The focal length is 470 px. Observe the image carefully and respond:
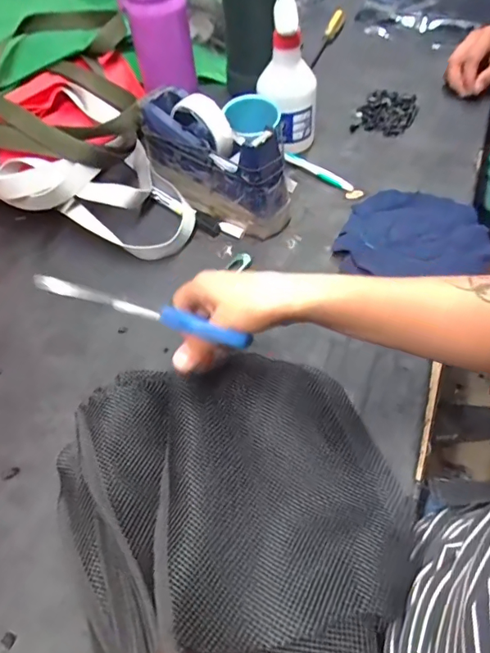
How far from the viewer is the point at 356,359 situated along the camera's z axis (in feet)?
1.527

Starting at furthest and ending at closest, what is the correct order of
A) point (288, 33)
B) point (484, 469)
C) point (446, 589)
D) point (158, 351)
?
point (484, 469) → point (288, 33) → point (158, 351) → point (446, 589)

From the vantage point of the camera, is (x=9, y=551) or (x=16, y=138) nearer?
(x=9, y=551)

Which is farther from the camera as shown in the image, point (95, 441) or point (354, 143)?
point (354, 143)

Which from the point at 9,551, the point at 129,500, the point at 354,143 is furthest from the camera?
the point at 354,143

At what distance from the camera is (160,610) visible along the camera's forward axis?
28.9 centimetres

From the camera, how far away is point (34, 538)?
1.288 feet

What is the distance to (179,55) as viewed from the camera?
645mm

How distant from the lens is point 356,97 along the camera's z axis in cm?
89.0

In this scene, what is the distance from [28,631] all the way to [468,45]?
0.859 m

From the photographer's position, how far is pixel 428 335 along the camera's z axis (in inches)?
14.26

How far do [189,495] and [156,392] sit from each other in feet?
0.329

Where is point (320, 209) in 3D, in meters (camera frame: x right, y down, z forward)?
(0.097, -0.150, 0.603)

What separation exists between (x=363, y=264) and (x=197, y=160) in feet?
0.746

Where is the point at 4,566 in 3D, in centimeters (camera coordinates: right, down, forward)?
(-19.5, 19.5, 38.2)

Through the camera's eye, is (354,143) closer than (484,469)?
Yes

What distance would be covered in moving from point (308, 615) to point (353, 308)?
0.213m

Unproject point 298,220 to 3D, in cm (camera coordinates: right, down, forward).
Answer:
(6.7, -13.2, 58.8)

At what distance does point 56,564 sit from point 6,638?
2.21 inches

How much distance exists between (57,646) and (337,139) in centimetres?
66.6

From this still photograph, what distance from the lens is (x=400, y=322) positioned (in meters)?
0.360

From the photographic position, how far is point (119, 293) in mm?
563

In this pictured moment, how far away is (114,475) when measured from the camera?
35.7 cm
